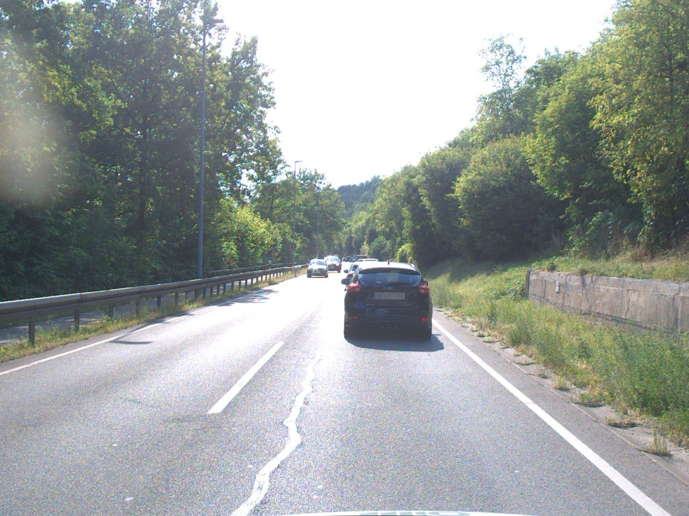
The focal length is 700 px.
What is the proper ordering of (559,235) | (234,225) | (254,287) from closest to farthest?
(559,235) → (254,287) → (234,225)

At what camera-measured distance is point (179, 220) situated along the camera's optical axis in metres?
36.9

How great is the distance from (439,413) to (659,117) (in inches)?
402

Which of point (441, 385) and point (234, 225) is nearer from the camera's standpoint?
point (441, 385)

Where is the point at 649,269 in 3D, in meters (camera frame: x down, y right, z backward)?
(0.22, 6.30, -14.08)

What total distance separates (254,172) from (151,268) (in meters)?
14.6

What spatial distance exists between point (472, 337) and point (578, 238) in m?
9.88

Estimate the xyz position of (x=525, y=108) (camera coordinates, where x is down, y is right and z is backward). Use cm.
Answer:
(-794, 1010, -3827)

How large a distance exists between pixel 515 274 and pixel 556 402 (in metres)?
17.6

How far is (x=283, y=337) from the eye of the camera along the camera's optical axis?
1366 cm

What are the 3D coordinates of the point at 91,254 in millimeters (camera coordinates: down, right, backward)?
(-101, -8645, -24267)

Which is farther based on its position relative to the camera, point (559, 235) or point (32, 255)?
point (559, 235)

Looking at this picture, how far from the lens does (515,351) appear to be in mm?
11962

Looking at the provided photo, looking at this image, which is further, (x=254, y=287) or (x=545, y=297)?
(x=254, y=287)

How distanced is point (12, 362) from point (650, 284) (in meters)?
10.2

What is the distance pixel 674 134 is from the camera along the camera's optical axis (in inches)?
560

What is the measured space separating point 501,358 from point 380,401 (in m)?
4.02

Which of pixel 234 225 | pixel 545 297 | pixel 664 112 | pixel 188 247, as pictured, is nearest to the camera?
pixel 664 112

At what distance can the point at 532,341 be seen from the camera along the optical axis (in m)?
12.7

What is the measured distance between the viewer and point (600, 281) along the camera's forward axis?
14033mm

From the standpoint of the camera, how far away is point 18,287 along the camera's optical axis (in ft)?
61.4

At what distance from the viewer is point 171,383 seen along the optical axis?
860cm

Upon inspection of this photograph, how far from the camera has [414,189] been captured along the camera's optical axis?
51066 millimetres
